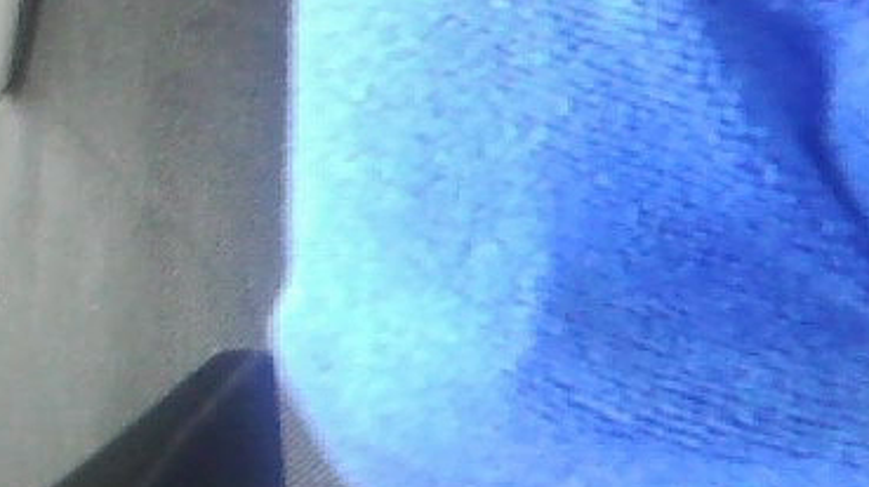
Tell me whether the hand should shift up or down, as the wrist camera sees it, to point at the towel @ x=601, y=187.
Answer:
up
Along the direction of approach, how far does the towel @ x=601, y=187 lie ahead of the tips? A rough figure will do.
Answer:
19 millimeters
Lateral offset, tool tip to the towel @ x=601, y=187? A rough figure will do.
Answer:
3 millimeters to the right
